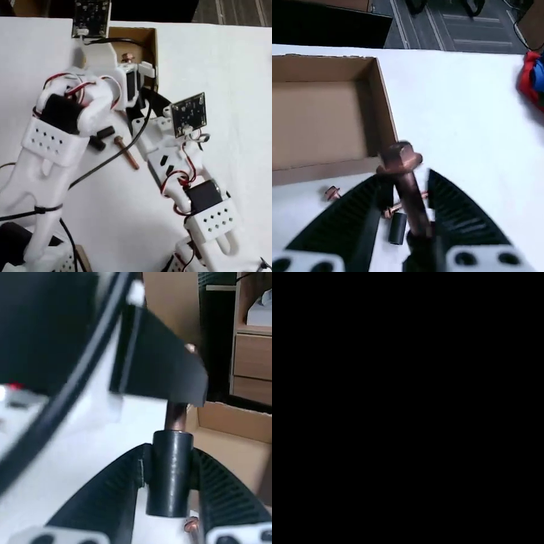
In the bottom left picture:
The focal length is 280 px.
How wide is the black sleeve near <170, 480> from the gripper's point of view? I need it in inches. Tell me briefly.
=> A gripper closing on the black sleeve near <170, 480> needs an opening of about 0.7 in.
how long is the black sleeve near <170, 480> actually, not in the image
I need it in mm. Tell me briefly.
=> Tip to tip, the black sleeve near <170, 480> measures about 39 mm.
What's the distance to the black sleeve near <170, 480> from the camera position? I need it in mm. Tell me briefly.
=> In this image, the depth of the black sleeve near <170, 480> is roughly 125 mm.
